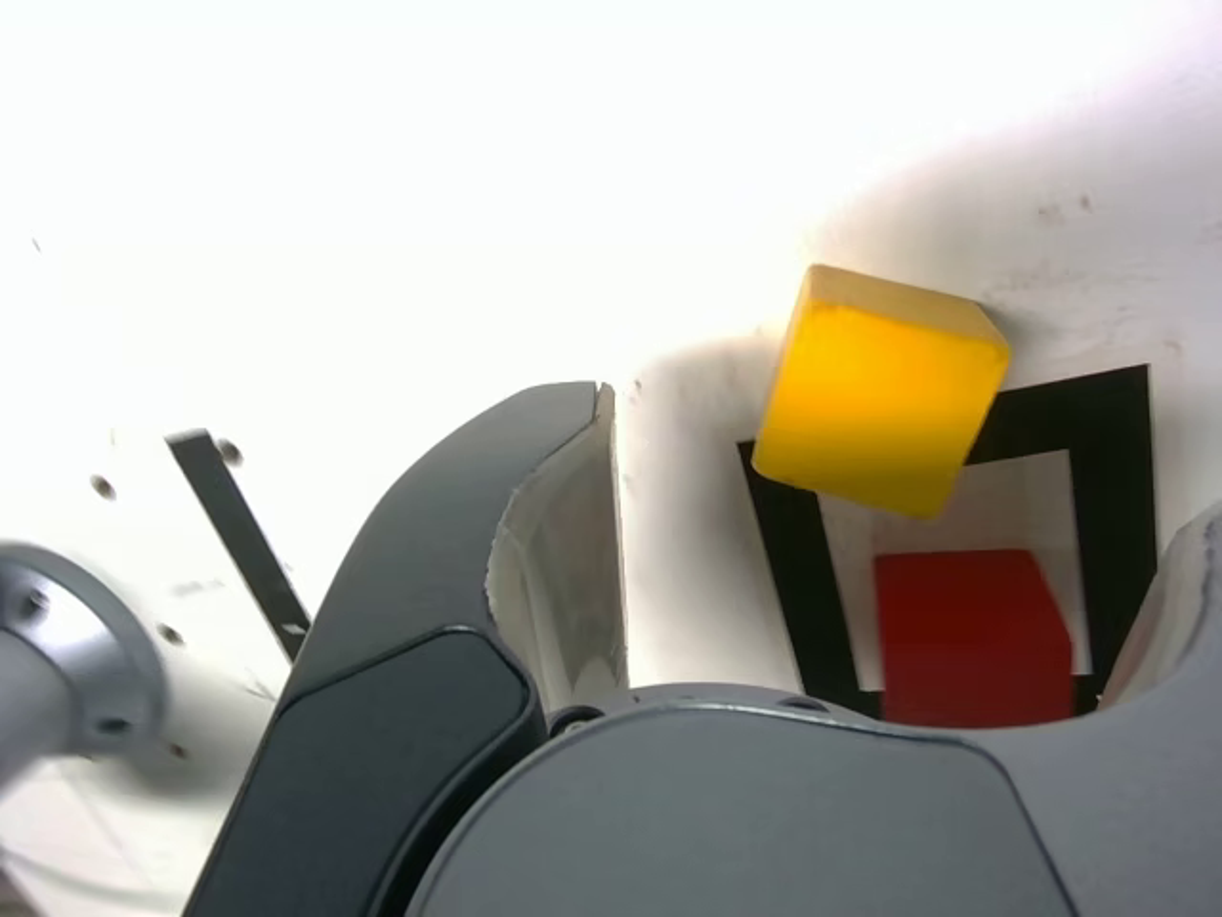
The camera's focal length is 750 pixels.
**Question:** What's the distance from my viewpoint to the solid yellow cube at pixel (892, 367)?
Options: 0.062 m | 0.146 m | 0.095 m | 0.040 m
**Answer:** 0.146 m

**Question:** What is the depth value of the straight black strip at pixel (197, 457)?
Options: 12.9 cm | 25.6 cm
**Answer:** 25.6 cm

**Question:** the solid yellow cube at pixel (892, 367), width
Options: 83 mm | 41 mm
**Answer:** 41 mm

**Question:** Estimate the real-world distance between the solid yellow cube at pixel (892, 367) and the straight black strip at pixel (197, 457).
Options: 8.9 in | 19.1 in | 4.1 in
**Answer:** 8.9 in

